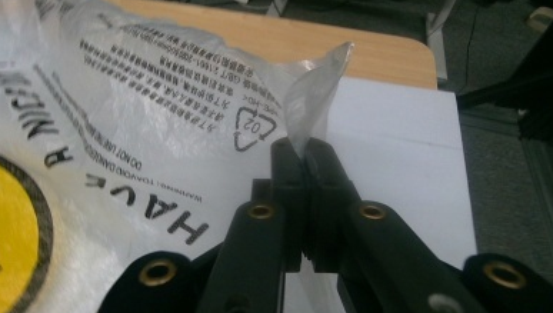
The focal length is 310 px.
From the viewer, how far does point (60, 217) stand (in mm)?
162

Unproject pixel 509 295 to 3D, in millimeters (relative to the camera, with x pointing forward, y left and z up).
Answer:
(53, -39, -23)

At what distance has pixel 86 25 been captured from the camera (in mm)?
192

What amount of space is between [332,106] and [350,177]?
5.6 cm

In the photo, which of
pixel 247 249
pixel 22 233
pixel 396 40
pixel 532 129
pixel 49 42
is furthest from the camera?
pixel 532 129

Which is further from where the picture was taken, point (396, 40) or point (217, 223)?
point (396, 40)

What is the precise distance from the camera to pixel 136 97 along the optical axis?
7.23 inches

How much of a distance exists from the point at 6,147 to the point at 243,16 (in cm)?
22.7

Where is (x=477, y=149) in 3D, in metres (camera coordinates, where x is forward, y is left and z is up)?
(1.104, -0.717, 0.025)

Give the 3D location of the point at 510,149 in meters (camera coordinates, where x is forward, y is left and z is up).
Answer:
(1.106, -0.836, 0.025)

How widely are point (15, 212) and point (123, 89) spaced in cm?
8.7

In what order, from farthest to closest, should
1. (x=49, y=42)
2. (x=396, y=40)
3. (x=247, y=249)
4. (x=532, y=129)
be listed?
(x=532, y=129)
(x=396, y=40)
(x=49, y=42)
(x=247, y=249)

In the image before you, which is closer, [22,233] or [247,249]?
[247,249]

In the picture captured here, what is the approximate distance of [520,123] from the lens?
1131 mm

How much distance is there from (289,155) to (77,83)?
15.5 centimetres

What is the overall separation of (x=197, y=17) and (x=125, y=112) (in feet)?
0.54

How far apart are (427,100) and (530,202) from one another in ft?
3.50

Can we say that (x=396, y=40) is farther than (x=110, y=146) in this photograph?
Yes

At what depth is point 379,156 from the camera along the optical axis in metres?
0.19

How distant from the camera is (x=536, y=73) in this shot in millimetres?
937

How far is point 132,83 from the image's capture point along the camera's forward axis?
0.18 meters

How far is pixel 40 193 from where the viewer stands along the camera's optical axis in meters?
0.17

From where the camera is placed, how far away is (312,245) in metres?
0.08
